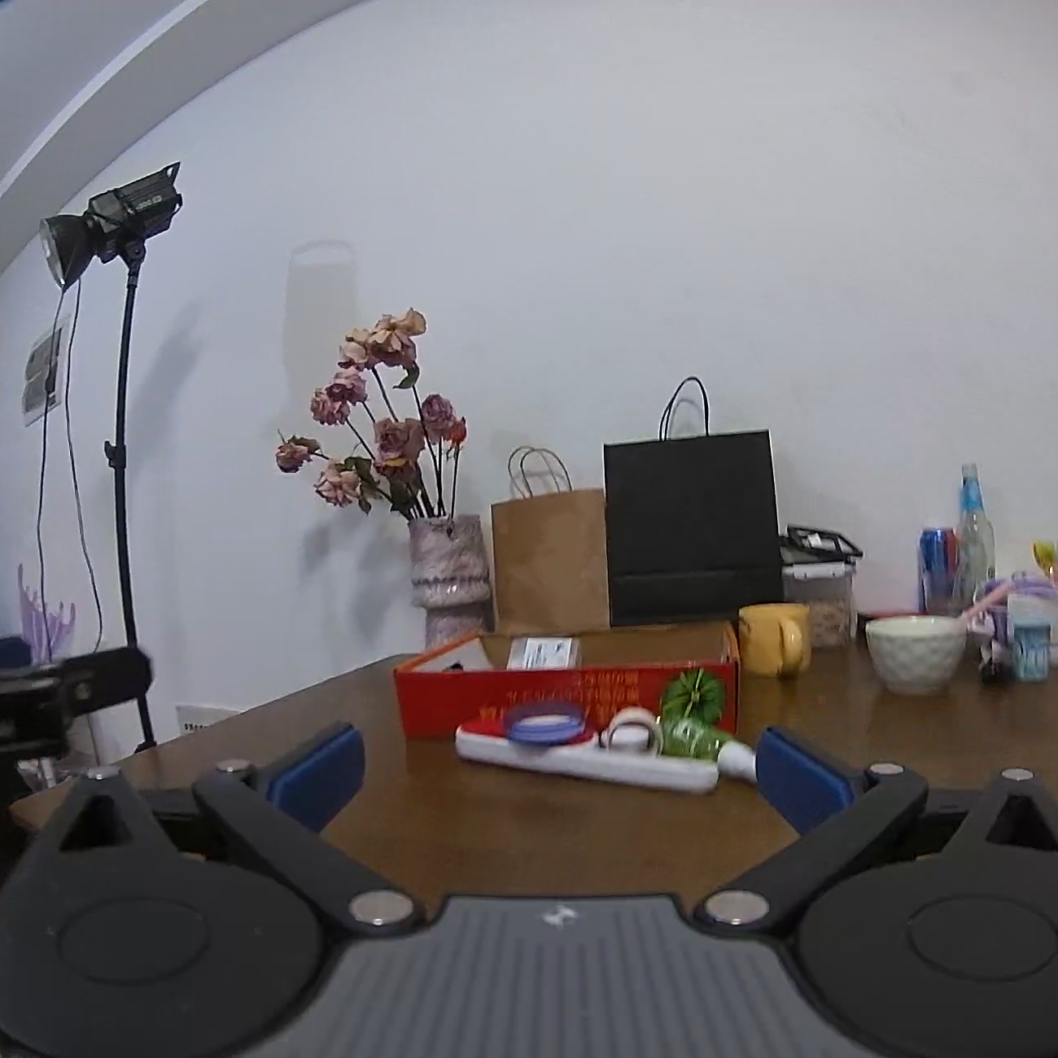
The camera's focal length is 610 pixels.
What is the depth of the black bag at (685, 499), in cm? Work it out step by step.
Physical span ≈ 25.0 cm
Edge pixels: (606, 504), (773, 494)
Span in pixels = √((773 - 606)² + (504 - 494)²) = 167 px
Depth = focal length × physical span / span in pixels = 610 × 25.0 / 167 = 91.3 cm
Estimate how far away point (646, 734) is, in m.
0.471
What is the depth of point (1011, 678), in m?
0.548
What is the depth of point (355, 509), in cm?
115.8
